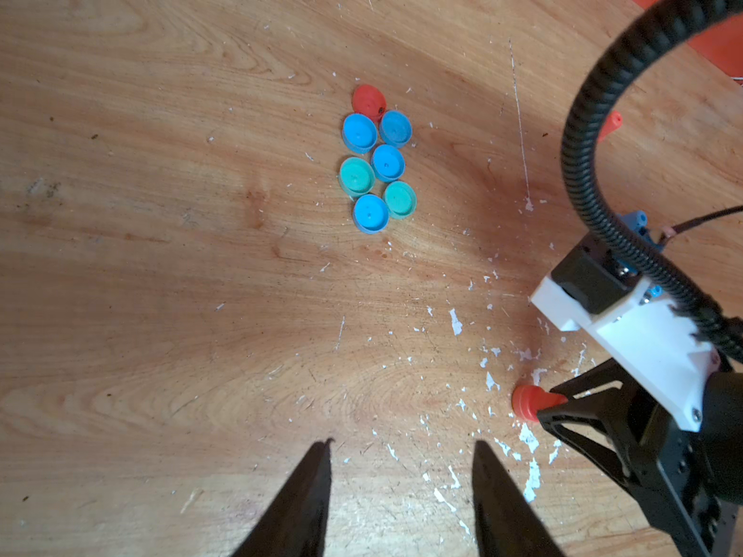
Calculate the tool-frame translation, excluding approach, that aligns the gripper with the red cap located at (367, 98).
Move the gripper 2.4cm left and 9.1cm up.
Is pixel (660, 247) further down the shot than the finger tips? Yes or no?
No.
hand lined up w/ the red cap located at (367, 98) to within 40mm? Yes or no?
no
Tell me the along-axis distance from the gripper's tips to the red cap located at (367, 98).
The red cap located at (367, 98): 22.2cm.
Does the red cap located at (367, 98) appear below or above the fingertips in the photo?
The red cap located at (367, 98) appears above the fingertips in the photo.
